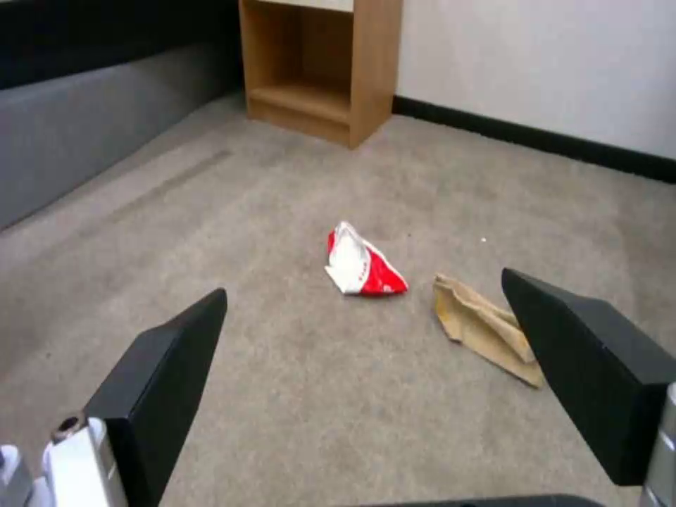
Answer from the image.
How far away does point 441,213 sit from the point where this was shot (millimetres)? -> 799 millimetres
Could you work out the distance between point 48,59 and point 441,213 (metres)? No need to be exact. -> 0.86 metres
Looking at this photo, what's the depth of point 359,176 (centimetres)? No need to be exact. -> 91 centimetres
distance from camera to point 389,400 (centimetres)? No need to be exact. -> 46 centimetres
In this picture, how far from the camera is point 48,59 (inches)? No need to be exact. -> 28 inches
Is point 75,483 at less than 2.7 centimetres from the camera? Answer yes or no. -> No
